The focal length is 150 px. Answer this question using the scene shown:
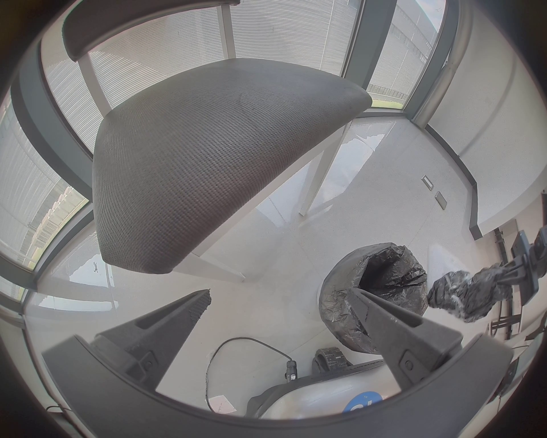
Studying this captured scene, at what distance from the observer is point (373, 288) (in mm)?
325

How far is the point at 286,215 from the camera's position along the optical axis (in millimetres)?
561

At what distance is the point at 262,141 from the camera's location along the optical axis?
8.2cm

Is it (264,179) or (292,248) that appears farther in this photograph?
(292,248)

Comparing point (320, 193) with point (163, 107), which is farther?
point (320, 193)

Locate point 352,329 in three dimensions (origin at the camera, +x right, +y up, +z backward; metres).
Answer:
(0.141, -0.197, -0.207)

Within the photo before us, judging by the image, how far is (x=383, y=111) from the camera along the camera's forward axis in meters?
1.034

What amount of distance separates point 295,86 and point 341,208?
21.63 inches

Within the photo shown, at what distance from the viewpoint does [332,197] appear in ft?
2.008

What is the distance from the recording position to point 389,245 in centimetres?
27.9

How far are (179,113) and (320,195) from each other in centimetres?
59.2

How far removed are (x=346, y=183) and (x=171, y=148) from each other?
2.363 feet

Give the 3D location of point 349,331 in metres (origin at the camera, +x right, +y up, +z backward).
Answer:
(0.135, -0.202, -0.209)

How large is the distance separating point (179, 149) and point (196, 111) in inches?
1.86

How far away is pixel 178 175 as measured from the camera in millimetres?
67

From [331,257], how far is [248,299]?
0.320 m

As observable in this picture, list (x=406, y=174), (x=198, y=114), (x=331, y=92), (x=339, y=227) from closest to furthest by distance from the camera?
(x=198, y=114) → (x=331, y=92) → (x=339, y=227) → (x=406, y=174)

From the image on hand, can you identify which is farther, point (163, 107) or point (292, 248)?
point (292, 248)

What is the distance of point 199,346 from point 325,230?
59.6cm

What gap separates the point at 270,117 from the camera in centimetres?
8.9

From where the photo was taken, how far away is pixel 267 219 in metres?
0.549

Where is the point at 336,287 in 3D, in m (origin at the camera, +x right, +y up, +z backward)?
(0.121, -0.132, -0.259)

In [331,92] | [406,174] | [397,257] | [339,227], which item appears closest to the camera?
[331,92]
